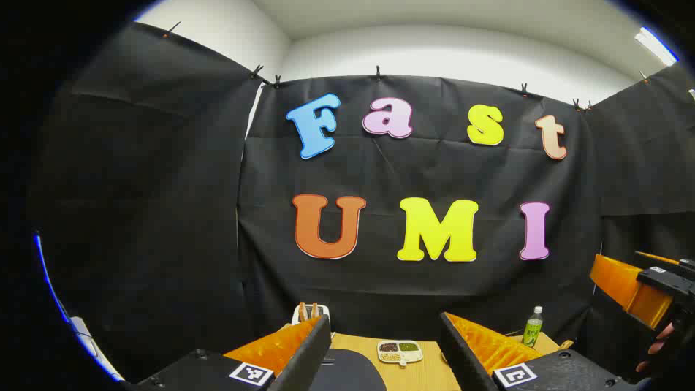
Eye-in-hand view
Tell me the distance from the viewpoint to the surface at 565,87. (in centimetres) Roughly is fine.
85 centimetres.
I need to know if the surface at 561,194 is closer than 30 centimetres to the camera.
No.
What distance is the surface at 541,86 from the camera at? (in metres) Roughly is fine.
0.89 metres.
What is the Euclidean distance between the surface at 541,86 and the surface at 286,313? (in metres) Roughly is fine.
1.98 metres.
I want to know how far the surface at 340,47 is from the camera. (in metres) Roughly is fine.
1.27 metres.
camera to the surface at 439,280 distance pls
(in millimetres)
823 millimetres.
